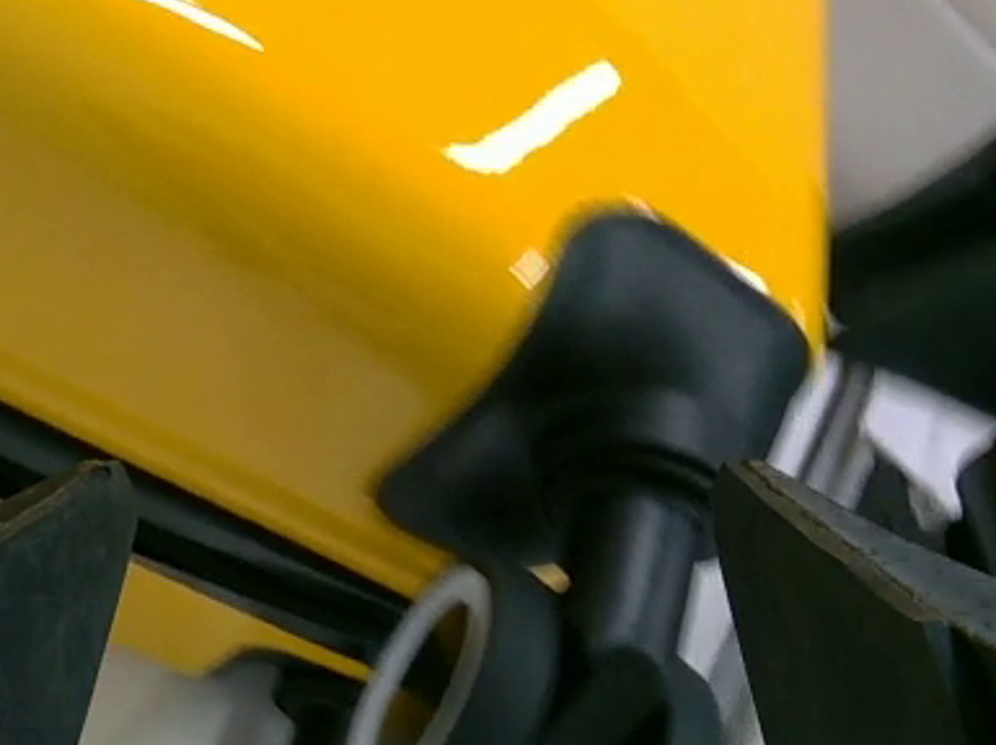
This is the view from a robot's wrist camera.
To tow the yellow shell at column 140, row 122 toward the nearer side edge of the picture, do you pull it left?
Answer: Yes.
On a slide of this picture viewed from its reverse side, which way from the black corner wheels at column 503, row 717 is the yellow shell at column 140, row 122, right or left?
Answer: Right.
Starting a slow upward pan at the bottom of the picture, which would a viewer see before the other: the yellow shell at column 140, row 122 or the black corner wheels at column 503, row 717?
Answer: The black corner wheels.
